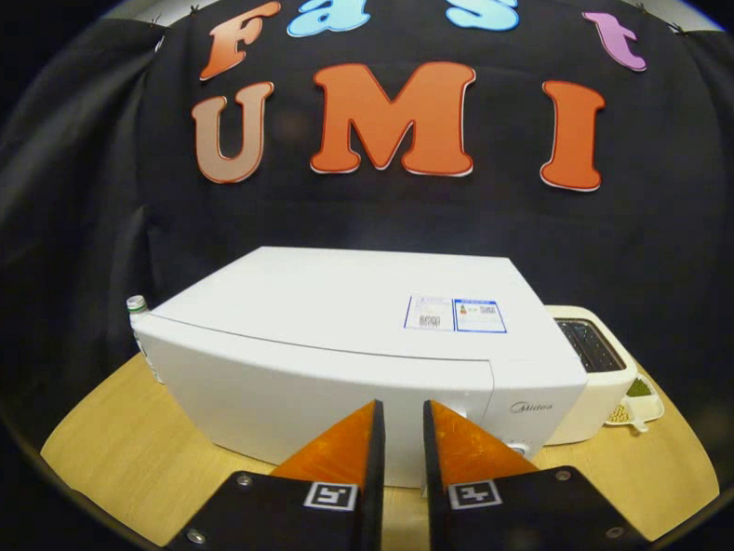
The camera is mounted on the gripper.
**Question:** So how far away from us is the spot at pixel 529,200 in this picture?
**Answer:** approx. 0.552 meters

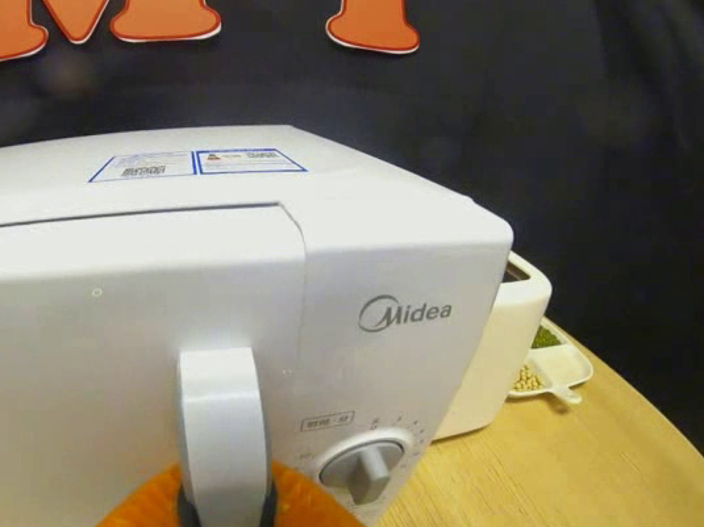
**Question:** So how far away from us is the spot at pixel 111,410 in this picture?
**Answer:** approx. 0.108 meters

